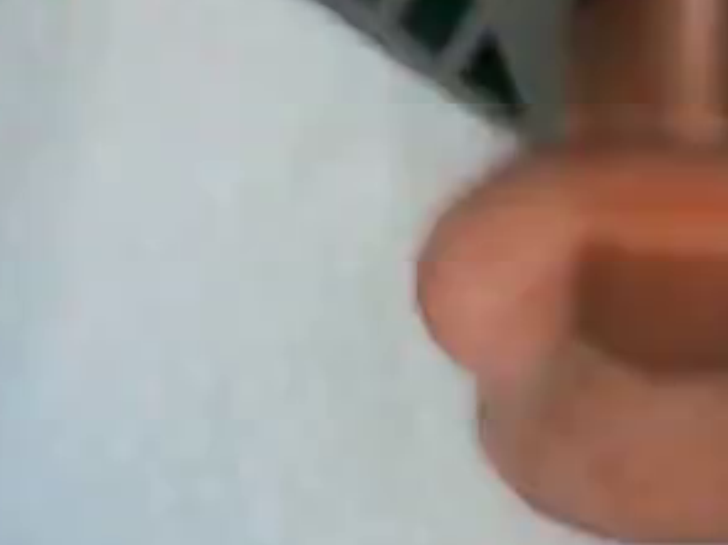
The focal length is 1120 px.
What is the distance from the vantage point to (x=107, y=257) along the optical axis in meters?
0.11

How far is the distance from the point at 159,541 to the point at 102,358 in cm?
2.4

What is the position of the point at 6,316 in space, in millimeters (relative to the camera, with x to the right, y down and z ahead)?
(-36, 5, 116)

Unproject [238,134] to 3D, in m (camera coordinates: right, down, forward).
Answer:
(-0.012, -0.013, 0.106)

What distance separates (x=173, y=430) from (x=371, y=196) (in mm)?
35

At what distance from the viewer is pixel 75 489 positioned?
0.13 metres

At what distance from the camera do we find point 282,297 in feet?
0.37

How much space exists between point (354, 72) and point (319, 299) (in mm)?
23

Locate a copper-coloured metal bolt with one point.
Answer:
(672, 344)

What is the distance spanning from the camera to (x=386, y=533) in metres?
0.12

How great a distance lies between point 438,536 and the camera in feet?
0.41

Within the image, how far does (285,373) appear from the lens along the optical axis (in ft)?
0.38

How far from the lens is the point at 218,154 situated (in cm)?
10.7

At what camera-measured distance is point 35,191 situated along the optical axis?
0.359ft
